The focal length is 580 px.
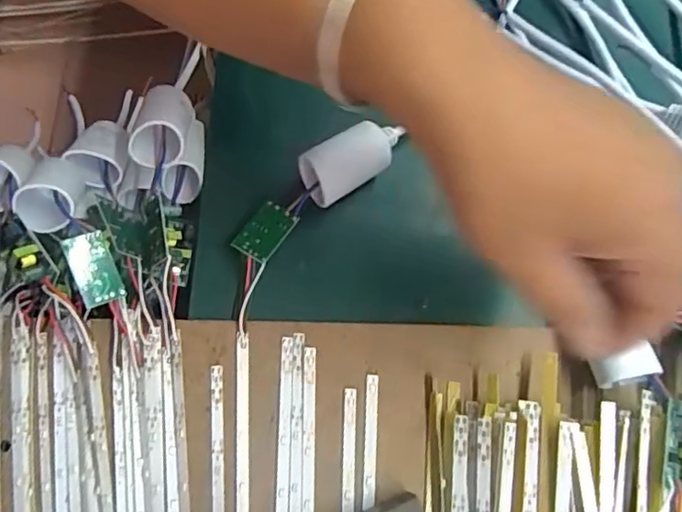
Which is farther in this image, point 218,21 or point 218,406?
point 218,406

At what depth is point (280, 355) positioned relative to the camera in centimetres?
29.4

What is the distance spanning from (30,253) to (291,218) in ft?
0.43

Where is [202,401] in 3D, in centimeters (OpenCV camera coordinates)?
(-7.1, 7.4, 28.2)

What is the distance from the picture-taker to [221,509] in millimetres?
270

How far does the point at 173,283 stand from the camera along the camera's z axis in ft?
0.98

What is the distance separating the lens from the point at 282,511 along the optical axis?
274 millimetres

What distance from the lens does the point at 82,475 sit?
263 mm

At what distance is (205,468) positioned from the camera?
274 millimetres

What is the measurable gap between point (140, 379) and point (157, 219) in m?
0.08

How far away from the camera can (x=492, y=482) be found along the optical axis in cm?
27.6

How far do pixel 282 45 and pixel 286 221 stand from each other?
0.328 ft

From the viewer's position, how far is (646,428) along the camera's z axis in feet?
0.90

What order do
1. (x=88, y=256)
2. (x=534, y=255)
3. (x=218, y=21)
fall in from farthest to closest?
1. (x=88, y=256)
2. (x=218, y=21)
3. (x=534, y=255)

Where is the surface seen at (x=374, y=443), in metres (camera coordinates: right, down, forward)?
(0.016, 0.095, 0.290)

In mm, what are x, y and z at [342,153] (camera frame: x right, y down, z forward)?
(-1, -52, 305)

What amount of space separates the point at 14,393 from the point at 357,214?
20.5cm

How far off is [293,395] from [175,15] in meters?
0.19

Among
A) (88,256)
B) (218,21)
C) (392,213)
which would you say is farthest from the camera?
(392,213)

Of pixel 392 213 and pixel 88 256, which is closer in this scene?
pixel 88 256

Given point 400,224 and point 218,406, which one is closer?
point 218,406

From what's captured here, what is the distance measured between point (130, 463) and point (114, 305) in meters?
0.08

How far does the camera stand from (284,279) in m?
0.31
